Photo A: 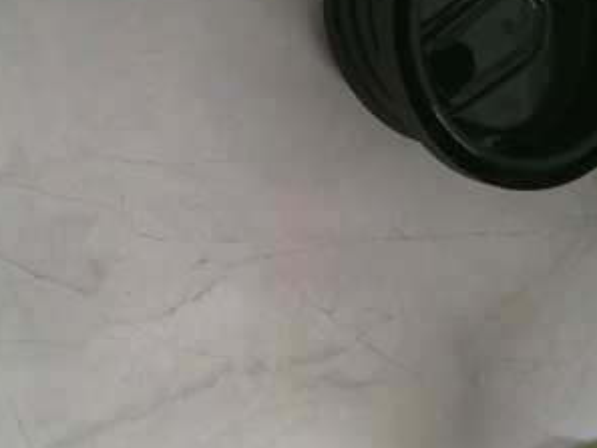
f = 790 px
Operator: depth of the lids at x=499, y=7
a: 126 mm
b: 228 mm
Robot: b
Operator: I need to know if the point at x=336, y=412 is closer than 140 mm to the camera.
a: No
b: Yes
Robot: a
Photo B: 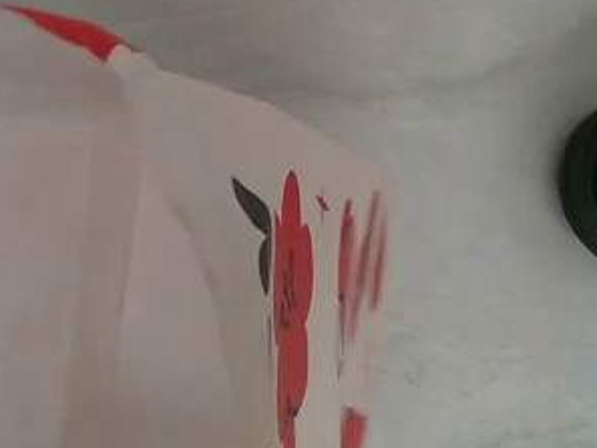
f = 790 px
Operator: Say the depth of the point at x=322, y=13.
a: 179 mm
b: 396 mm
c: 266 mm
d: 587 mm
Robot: b
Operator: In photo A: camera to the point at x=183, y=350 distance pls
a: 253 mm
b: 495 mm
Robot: a
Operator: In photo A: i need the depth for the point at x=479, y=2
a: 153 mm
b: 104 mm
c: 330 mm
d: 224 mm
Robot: d
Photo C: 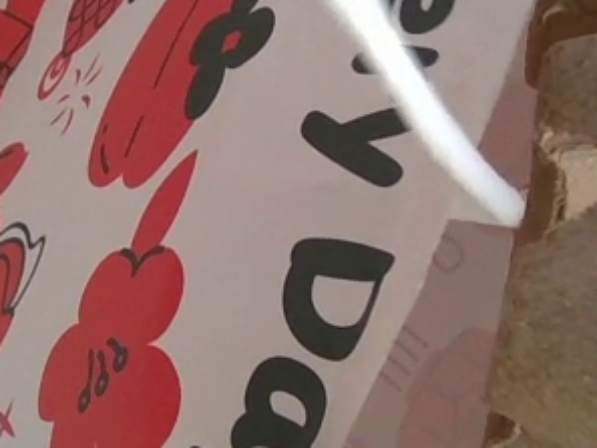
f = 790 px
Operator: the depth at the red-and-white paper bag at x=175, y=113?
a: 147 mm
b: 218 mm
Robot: a
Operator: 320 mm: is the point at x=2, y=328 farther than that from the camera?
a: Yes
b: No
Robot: b
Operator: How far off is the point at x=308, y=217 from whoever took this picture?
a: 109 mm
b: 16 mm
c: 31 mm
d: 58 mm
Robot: a
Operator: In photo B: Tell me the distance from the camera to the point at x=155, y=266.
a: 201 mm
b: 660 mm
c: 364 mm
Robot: c
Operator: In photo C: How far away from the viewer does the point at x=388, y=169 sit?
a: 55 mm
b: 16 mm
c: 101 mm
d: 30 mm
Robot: c
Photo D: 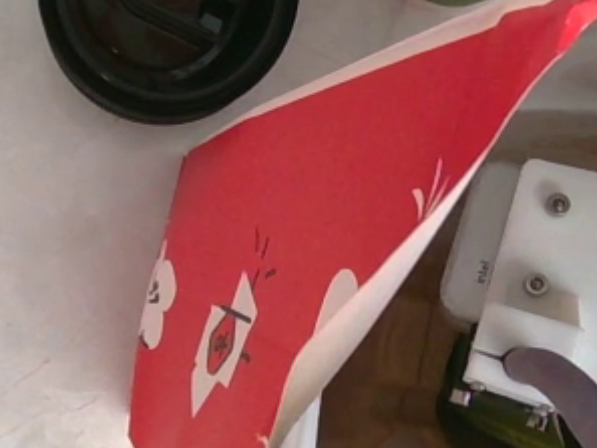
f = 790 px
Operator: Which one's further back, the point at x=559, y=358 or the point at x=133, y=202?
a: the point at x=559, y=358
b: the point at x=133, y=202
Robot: b
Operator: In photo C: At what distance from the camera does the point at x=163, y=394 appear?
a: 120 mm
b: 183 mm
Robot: a
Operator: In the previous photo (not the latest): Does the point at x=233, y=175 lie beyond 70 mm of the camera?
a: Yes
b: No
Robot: a
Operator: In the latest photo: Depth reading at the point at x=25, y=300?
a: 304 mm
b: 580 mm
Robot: a
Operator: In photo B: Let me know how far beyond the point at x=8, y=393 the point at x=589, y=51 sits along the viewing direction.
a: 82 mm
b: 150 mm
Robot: a
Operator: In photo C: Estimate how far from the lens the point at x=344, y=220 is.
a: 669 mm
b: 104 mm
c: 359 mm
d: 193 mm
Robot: b
